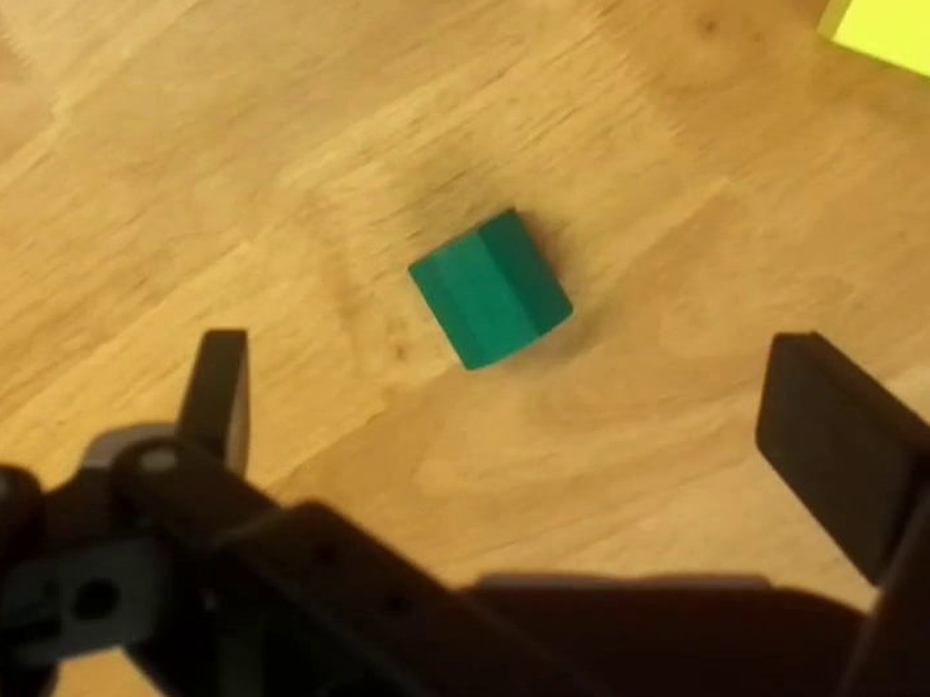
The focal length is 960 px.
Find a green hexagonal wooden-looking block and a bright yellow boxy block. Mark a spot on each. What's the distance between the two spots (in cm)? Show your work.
Green hexagonal wooden-looking block: at (488, 293), depth ≈ 28.3 cm
Bright yellow boxy block: at (917, 15), depth ≈ 25.6 cm
Gap in the image plane ≈ 13.3 cm
Depth gap = 28.3 − 25.6 = 2.7 cm
Straight-line distance = √(gap in the image plane² + depth gap²) = √(13.3² + 2.7²) = 13.6 cm
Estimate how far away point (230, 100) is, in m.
0.334
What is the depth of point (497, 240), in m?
0.286
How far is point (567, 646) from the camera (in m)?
0.085
